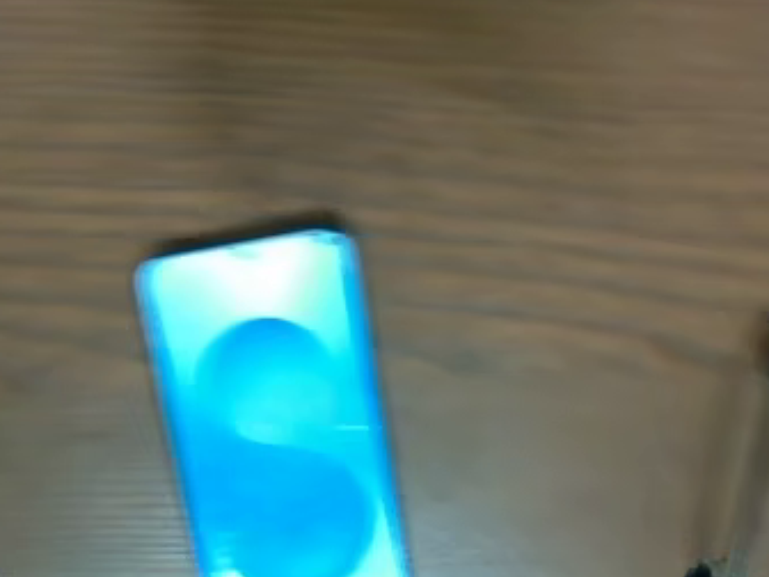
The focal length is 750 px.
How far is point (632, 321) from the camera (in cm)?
27.6
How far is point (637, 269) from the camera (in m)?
0.274
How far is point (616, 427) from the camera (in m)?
0.280
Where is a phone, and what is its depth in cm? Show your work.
Position in the image: (250, 298)
Edges: (177, 465), (385, 430)
Size in pixels = sqrt((385 - 177)^2 + (465 - 430)^2) = 211 px
Real size: about 7.4 cm
Distance from the camera = focal length * real size / size in pixels = 750 * 7.4 / 211 = 26.3 cm
